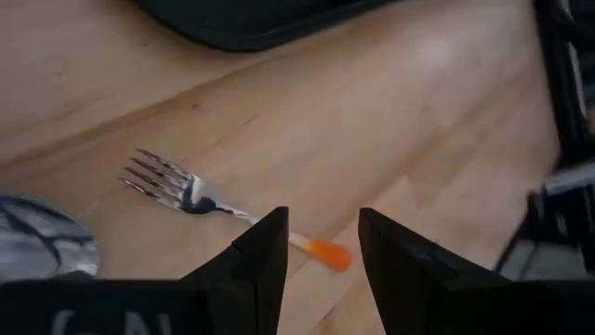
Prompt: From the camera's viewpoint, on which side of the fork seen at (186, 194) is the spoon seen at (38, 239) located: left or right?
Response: Left

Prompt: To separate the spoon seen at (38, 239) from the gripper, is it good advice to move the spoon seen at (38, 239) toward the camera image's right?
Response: No

